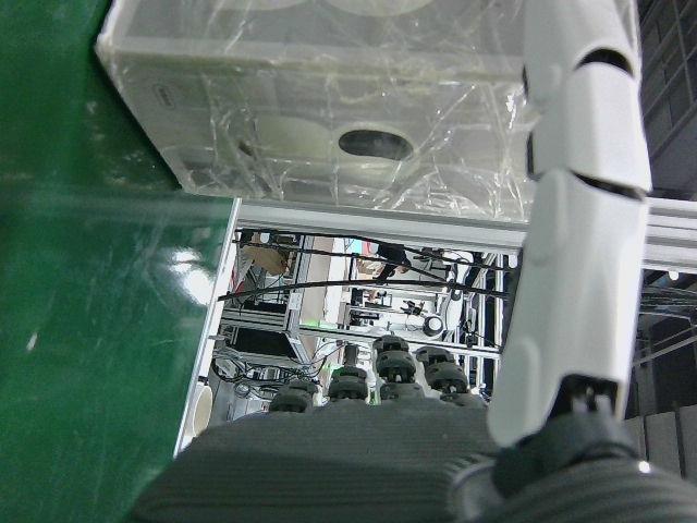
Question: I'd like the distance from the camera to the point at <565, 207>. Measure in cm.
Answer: 7.5 centimetres

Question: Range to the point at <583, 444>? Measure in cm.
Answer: 6.4 centimetres

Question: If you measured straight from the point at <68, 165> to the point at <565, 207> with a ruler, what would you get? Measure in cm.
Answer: 14.0 centimetres

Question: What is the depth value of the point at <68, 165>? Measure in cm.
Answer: 15.0 centimetres

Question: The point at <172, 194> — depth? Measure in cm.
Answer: 22.4 centimetres

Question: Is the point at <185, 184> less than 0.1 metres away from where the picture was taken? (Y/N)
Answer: N

